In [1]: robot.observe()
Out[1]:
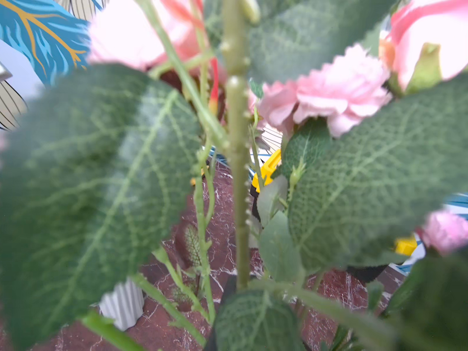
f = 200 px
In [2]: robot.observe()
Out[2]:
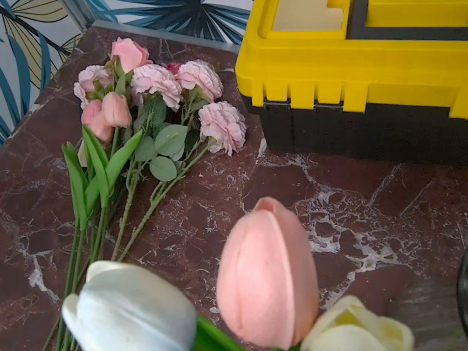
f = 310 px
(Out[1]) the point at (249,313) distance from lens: 2.4 inches
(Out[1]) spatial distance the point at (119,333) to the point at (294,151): 4.9 inches
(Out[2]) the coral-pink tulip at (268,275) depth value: 3.6 inches
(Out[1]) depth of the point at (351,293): 17.6 inches
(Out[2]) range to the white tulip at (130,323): 3.8 inches
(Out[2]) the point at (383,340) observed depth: 3.1 inches
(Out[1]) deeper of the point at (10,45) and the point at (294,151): The point at (10,45)
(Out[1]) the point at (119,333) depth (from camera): 3.4 inches
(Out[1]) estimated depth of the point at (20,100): 20.5 inches
